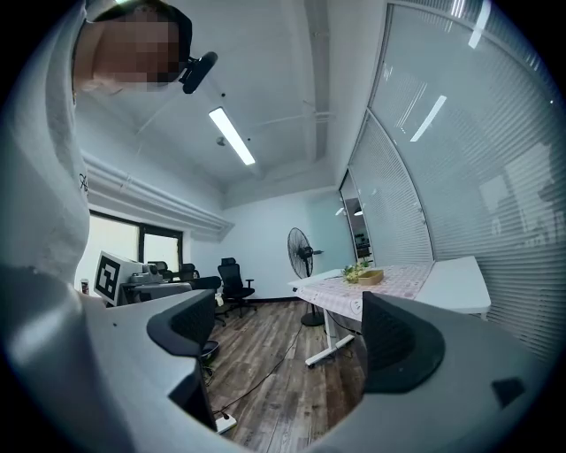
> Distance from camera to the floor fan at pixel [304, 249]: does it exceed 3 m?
Nope
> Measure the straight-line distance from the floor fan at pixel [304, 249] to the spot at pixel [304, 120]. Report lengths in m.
2.41
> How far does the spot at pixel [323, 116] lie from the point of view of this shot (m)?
2.04
